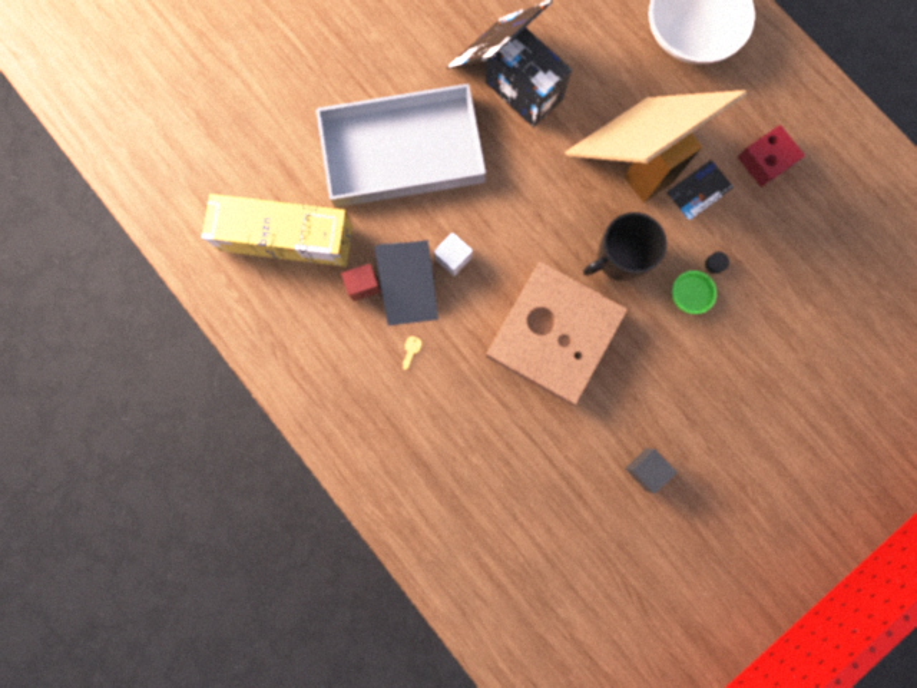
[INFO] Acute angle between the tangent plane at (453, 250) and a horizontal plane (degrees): 0
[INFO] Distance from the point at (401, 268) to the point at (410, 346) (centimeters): 11
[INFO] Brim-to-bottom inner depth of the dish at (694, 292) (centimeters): 1
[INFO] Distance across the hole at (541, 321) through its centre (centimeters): 4
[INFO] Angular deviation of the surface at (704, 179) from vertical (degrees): 90
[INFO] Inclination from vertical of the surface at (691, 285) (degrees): 89
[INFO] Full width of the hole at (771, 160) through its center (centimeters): 2
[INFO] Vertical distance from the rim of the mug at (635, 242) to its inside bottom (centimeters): 7
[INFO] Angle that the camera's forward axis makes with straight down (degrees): 8
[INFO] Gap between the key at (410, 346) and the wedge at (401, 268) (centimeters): 2
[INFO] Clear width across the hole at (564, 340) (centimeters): 2
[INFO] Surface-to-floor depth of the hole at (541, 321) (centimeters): 2
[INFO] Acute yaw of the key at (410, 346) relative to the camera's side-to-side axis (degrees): 69
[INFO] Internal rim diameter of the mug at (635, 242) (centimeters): 8
